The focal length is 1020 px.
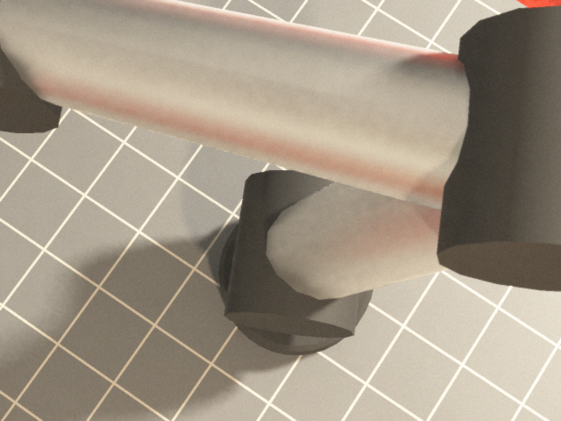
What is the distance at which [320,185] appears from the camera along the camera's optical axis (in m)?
0.702

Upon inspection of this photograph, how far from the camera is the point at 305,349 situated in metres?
0.784

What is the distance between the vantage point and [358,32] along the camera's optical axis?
883mm

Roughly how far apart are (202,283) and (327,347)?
0.115 metres

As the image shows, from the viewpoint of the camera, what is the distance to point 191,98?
50.5 cm

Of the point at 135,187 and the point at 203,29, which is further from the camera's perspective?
the point at 135,187

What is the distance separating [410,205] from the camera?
0.503 m

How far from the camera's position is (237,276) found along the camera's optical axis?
70.9 centimetres

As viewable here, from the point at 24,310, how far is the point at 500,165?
1.694 feet

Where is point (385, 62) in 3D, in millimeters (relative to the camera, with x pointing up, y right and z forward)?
(67, 48, 463)

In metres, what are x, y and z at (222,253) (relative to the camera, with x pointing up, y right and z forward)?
(-0.034, -0.046, 0.802)

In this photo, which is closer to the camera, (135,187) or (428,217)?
(428,217)

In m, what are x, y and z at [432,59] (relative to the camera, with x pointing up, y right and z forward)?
(0.068, 0.069, 0.458)

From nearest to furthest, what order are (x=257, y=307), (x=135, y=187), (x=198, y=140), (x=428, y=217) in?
(x=428, y=217), (x=198, y=140), (x=257, y=307), (x=135, y=187)

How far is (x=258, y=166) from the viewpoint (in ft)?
2.799

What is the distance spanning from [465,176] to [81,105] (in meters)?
0.235

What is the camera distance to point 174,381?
80.9 centimetres

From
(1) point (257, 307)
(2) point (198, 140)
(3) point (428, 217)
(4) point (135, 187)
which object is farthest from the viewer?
(4) point (135, 187)

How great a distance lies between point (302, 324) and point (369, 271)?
13.7 cm

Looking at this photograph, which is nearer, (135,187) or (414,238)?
(414,238)

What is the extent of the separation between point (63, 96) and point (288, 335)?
30.0 centimetres

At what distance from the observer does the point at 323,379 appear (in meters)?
0.810

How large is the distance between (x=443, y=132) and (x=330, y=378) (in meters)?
0.410
